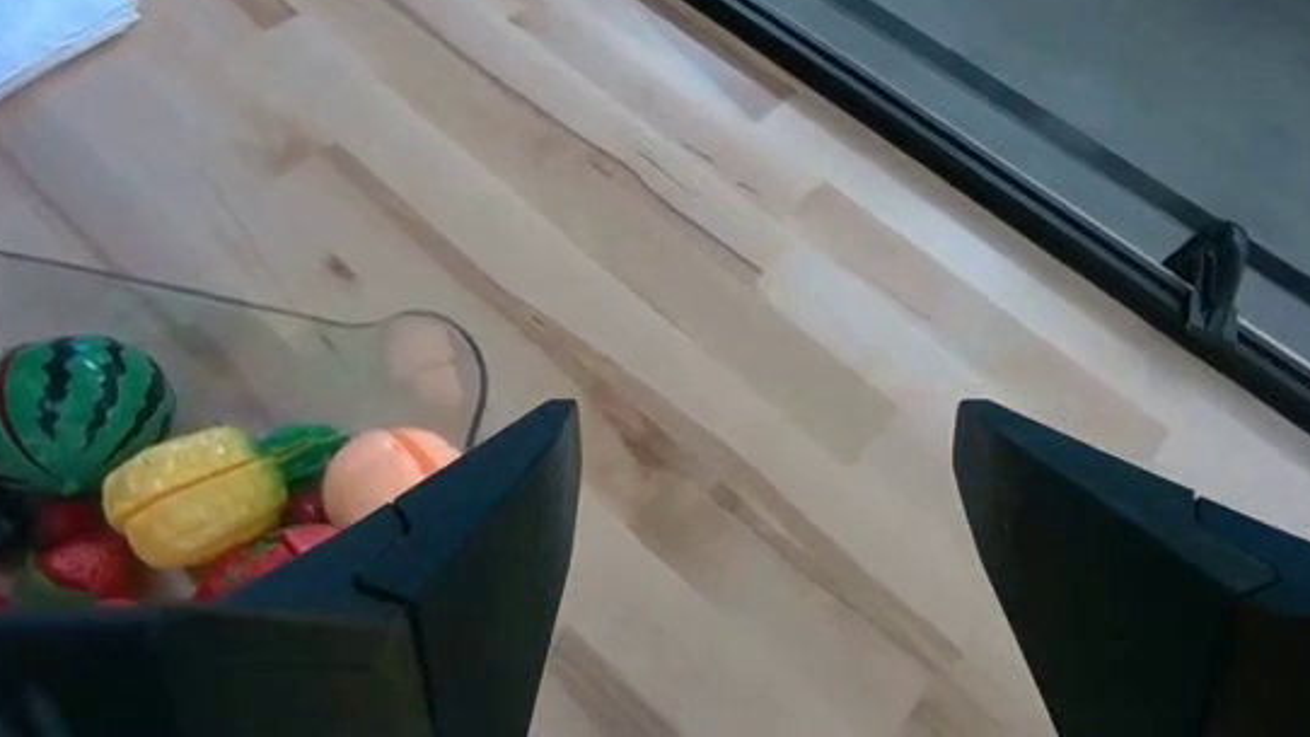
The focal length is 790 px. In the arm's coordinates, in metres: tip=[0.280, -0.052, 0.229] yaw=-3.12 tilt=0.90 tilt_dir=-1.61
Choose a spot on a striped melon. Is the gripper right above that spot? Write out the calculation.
Striped melon: pixel (66, 411)
Going straight down, the gripper lands at: (689, 652)
Gap right in the image: about -0.228 m
Gap up in the image: about 0.066 m
Image right, in the arm's axes = (cos(yaw), sin(yaw)) = (cos(-3.12), sin(-3.12)) = (-1.000, -0.022)
Image up, in the arm's axes = (-sin(yaw), cos(yaw)) = (0.022, -1.000)
Move = gap right * image right + gap up * image up = -0.228 * (-1.000, -0.022) + 0.066 * (0.022, -1.000) = (0.229, -0.061) m
Target = tip + move = (0.280, -0.052) + (0.229, -0.061) = (0.509, -0.113) m
Length of the move = sqrt(0.229^2 + (-0.061)^2) = 0.237 m
Lined up (within 0.02 m)? 0.237 >= 0.02, so no
